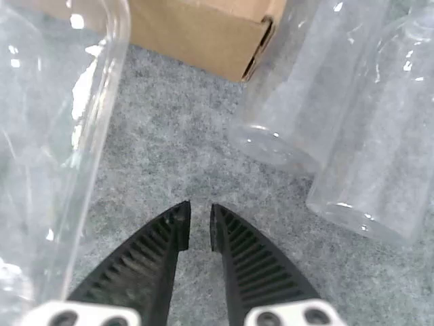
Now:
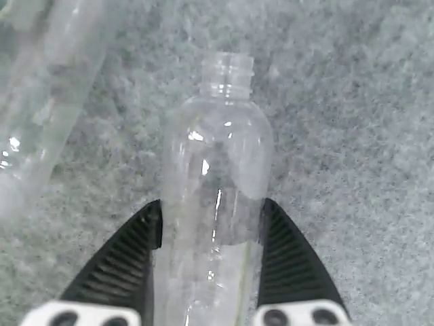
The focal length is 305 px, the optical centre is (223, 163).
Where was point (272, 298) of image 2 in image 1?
on the gripper
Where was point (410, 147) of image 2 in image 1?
out of view
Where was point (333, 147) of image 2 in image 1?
out of view
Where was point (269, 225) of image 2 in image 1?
on the gripper
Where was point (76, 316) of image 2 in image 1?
on the gripper
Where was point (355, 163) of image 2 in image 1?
out of view
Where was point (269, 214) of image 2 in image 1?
on the gripper
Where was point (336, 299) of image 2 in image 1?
on the gripper
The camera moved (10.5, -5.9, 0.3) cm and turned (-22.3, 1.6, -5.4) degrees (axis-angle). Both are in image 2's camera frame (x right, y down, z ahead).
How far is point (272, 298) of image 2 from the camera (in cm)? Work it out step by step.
Same point in image 1: it moves with the camera, so can't triangulate
Depth by eye ~ 8.4 cm
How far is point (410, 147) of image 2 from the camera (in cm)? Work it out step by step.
Same point in image 1: out of view, so can't triangulate
Depth by eye ~ 15.0 cm
